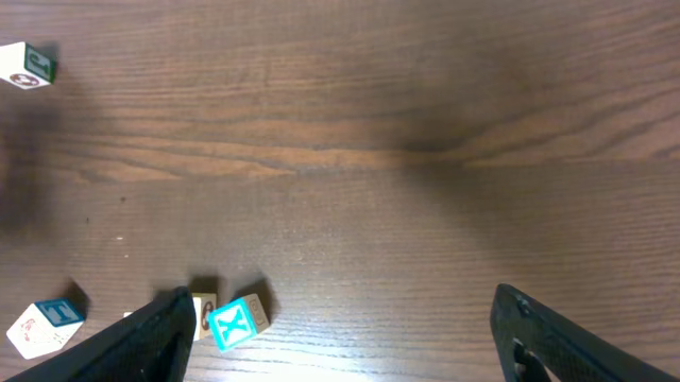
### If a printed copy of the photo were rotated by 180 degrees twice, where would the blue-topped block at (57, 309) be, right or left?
left

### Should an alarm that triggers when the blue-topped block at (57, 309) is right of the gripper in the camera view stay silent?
yes

